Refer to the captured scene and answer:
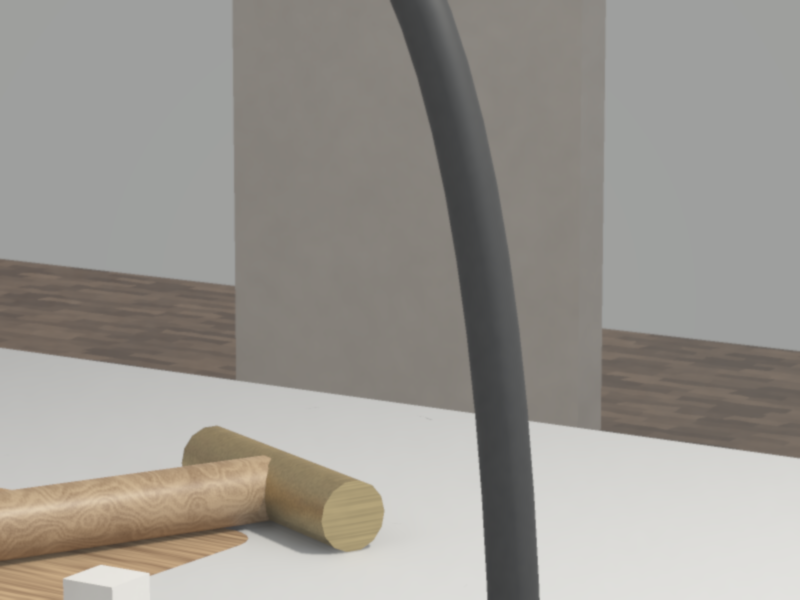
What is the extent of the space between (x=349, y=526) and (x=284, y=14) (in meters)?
2.659

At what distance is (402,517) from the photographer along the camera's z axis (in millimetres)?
1095

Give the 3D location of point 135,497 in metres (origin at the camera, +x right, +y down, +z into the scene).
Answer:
(-0.097, 0.073, 1.043)

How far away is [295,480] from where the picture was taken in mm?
1057

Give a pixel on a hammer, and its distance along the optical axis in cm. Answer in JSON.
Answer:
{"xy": [193, 501], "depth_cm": 105.5}

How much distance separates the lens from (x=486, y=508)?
27.93 inches

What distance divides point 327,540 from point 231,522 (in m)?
0.048

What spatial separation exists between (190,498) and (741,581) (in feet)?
0.677

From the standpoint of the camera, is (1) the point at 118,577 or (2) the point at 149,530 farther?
(2) the point at 149,530

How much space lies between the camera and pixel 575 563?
3.373 feet

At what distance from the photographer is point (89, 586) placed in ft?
3.042

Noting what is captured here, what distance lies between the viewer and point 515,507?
0.706 meters

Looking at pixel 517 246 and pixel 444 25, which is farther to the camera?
pixel 517 246

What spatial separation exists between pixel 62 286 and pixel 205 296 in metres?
0.362

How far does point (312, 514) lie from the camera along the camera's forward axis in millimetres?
1040

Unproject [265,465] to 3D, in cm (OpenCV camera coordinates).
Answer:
(-5.1, 6.3, 107.6)

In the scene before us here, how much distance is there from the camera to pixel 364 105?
3609 millimetres

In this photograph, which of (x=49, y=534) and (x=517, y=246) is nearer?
(x=49, y=534)
